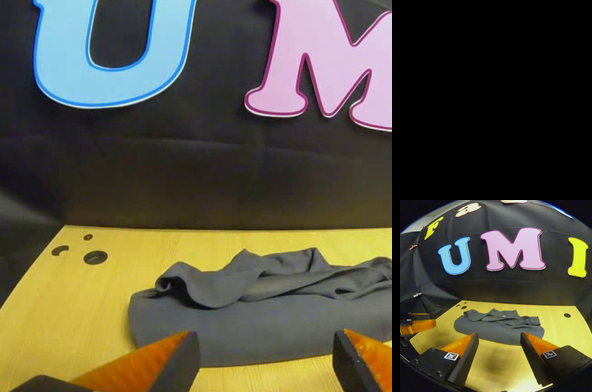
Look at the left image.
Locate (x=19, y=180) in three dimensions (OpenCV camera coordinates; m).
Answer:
(-0.421, -0.045, 0.587)

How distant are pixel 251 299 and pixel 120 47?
0.53 metres

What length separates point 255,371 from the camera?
0.33 metres

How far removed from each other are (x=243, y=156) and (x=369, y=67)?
0.33m

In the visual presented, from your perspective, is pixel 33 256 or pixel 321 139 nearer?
pixel 321 139

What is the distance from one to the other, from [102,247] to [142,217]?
122 millimetres

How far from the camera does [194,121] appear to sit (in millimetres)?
522

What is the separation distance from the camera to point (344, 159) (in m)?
0.55

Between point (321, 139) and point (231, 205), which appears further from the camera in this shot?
point (231, 205)

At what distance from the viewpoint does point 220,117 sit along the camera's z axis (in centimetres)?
51.7

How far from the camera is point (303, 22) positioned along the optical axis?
0.40 meters

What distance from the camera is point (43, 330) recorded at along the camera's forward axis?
0.37 meters

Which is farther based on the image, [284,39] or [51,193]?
[51,193]

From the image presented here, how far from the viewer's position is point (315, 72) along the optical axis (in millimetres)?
448

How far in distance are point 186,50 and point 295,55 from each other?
19.1cm

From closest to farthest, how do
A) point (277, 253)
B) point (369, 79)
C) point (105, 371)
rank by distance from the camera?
point (105, 371) → point (369, 79) → point (277, 253)

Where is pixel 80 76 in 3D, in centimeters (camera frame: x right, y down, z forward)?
(-22.2, -24.0, 45.7)

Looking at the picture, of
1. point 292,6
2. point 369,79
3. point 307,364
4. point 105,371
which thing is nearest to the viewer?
point 105,371

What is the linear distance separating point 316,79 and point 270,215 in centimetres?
36.1

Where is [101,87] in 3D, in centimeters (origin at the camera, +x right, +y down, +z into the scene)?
(-18.1, -21.9, 47.1)

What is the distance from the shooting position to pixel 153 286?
0.50 metres

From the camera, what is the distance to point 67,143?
21.42 inches

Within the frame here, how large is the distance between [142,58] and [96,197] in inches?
13.93
